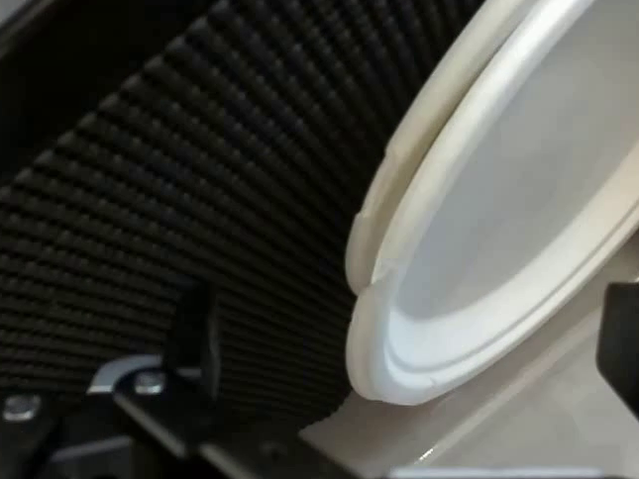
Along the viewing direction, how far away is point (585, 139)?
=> The camera is 27.5 cm from point (585, 139).
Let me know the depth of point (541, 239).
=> It's about 32.4 cm away.
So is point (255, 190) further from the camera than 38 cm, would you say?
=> No.
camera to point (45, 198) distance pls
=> That's 13.9 cm.
